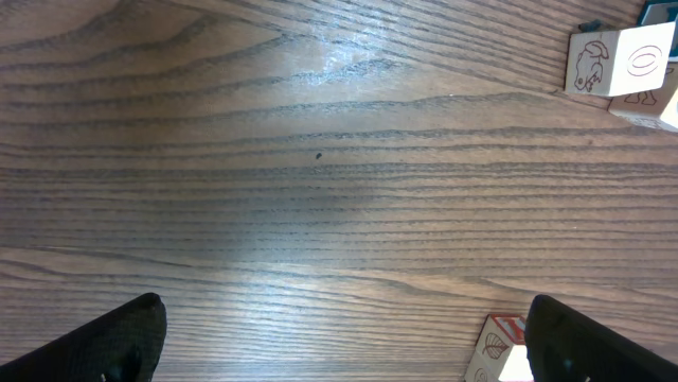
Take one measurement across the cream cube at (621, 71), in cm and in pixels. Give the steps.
Physical span ≈ 3.0 cm
Endpoints: (616, 31), (624, 94)
Span in the image = √((624 − 616)² + (94 − 31)²) = 64 px
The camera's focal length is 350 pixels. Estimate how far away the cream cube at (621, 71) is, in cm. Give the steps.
Depth = focal length × physical span ÷ span in the image = 350 × 3.0 ÷ 64 = 16.4 cm
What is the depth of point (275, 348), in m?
0.22
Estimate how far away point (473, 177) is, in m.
0.20
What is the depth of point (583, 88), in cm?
18.0
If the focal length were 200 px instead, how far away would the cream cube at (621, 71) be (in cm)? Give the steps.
Depth = focal length × physical span ÷ span in the image = 200 × 3.0 ÷ 64 = 9.4 cm
